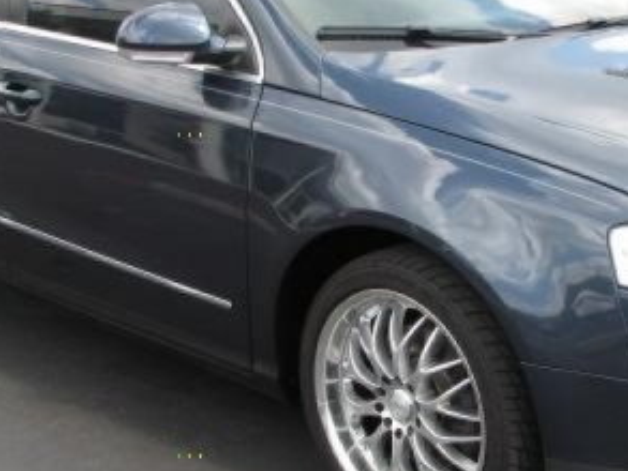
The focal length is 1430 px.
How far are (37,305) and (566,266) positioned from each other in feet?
9.61

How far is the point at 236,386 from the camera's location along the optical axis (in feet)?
15.0

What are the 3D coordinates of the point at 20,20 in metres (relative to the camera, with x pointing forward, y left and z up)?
(4.43, 0.89, 0.66)

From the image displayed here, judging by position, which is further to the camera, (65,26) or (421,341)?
(65,26)

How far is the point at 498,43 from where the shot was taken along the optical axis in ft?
12.3

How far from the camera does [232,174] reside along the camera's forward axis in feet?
12.0

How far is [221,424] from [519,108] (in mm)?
1508

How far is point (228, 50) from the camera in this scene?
3.69 m

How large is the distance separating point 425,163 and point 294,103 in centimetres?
46

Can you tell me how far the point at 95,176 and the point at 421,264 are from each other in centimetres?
120

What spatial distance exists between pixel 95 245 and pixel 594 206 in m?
1.67

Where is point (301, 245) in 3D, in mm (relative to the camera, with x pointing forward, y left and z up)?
(3471, 30, -23)

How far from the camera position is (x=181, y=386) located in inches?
180

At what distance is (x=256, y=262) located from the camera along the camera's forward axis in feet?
11.8

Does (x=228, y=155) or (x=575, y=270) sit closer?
(x=575, y=270)

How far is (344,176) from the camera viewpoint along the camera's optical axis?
3.37 meters

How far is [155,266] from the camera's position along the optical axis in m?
3.92

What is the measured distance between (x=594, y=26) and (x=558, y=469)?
1.51 m

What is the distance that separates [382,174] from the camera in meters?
3.29

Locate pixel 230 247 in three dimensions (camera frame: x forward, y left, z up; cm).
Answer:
(368, 21, -3)

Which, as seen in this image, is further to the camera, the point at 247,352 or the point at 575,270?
the point at 247,352
